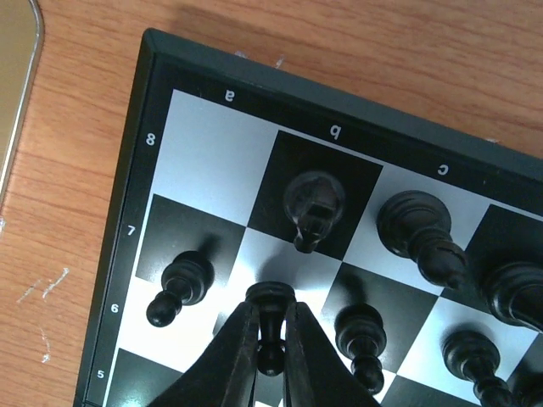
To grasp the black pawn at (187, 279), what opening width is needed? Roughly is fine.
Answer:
approximately 14 millimeters
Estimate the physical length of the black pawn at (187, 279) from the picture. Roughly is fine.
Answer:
approximately 26 millimeters
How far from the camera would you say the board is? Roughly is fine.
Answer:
approximately 97 millimeters
